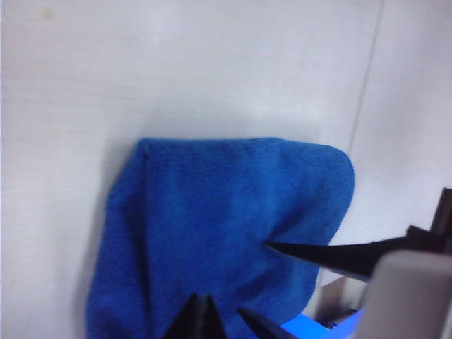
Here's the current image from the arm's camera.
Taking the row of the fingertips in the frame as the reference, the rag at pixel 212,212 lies above it.
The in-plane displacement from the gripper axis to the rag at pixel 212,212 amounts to 0.1 inches left and 0.9 inches down.
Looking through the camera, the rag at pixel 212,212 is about 6.6 inches away.
